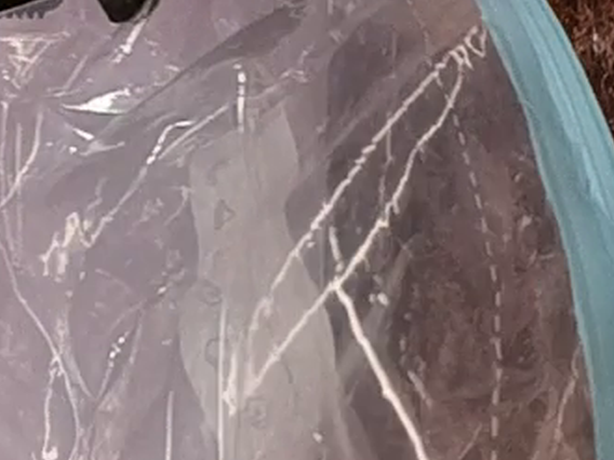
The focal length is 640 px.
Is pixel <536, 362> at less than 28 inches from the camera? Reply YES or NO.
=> YES.
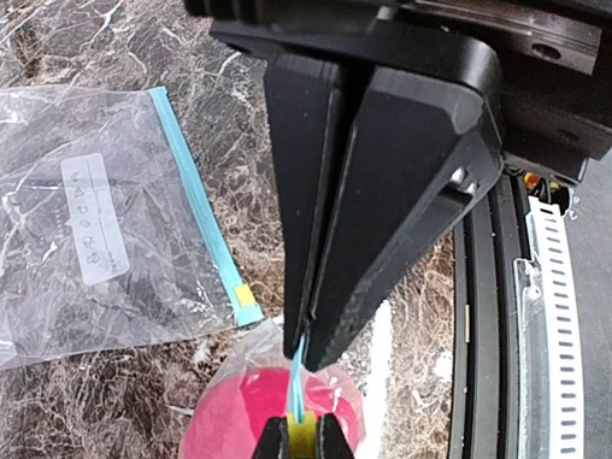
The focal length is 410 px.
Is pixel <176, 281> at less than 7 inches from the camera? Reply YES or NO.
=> NO.
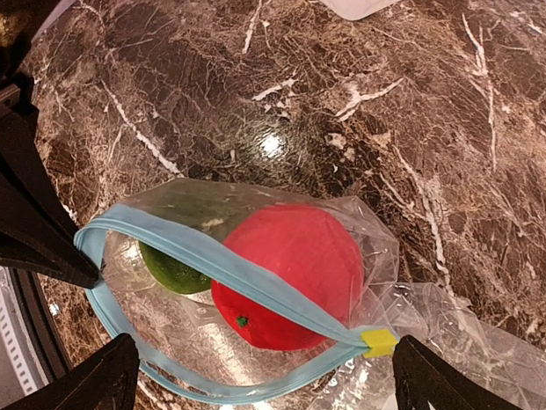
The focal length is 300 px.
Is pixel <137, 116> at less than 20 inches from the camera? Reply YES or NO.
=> YES.
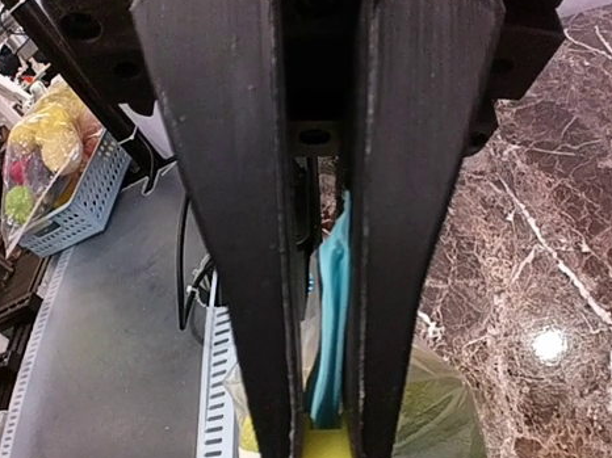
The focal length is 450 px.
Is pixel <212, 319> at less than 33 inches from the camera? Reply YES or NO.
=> YES.
